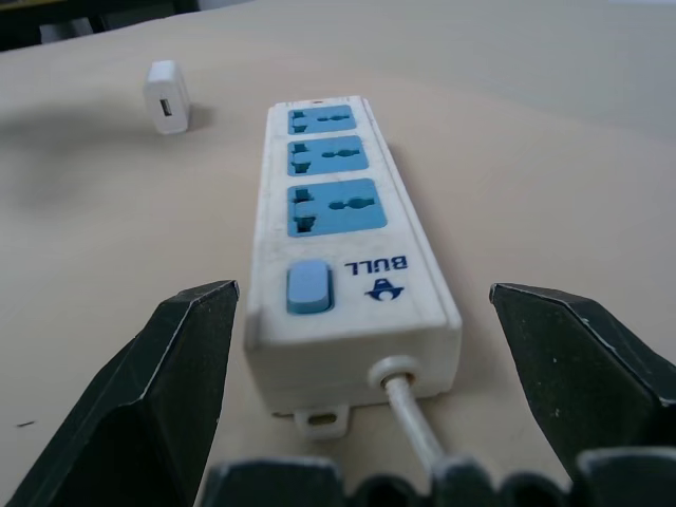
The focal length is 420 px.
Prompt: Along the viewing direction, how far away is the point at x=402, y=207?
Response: 14.6 cm

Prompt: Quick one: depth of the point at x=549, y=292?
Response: 8.3 cm

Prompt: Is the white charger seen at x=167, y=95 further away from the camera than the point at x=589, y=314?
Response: yep

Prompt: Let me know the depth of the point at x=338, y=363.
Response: 10.9 cm

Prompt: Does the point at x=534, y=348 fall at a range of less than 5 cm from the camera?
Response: nope

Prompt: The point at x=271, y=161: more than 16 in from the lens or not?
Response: nope

